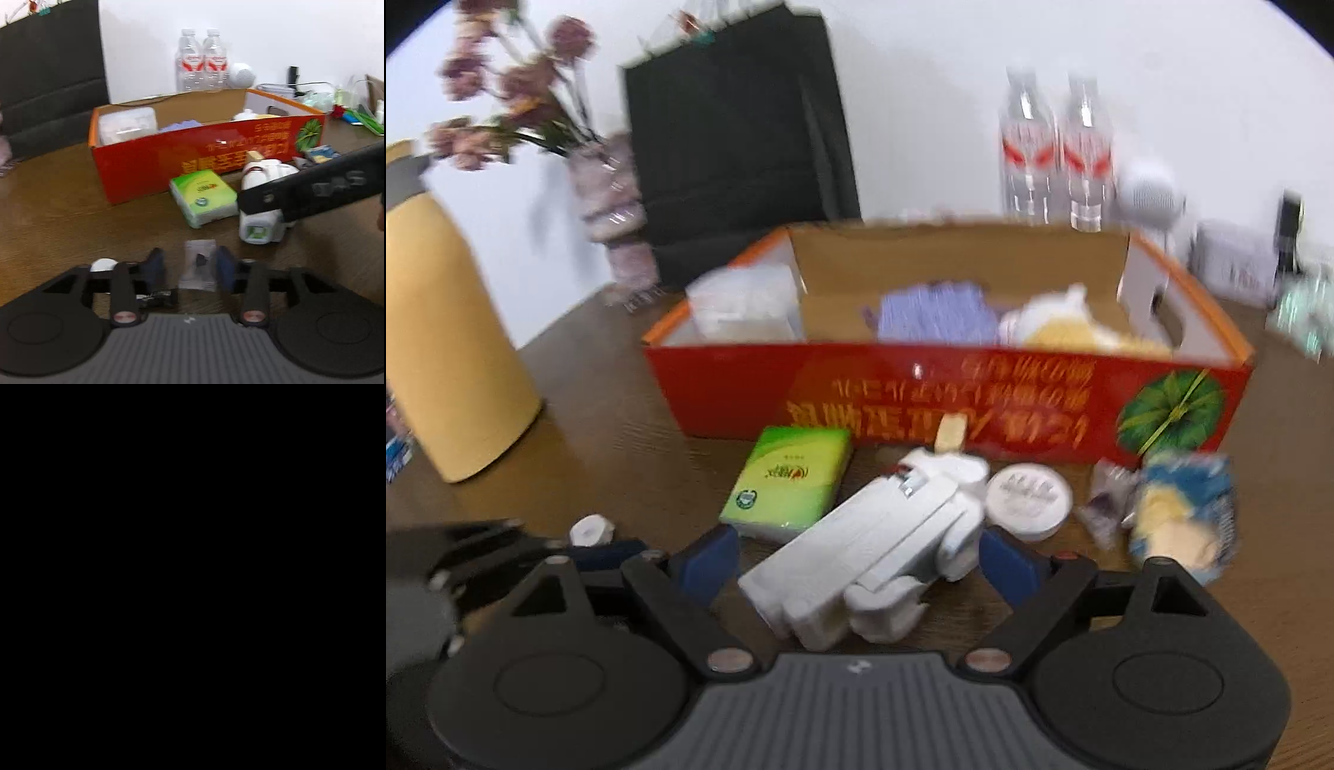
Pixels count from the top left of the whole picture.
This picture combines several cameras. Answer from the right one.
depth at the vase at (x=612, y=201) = 45.9 centimetres
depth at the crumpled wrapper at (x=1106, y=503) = 17.9 centimetres
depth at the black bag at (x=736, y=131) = 37.7 centimetres
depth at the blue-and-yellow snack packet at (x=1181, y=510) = 15.4 centimetres
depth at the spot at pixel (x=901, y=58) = 37.2 centimetres
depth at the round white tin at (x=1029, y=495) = 19.1 centimetres
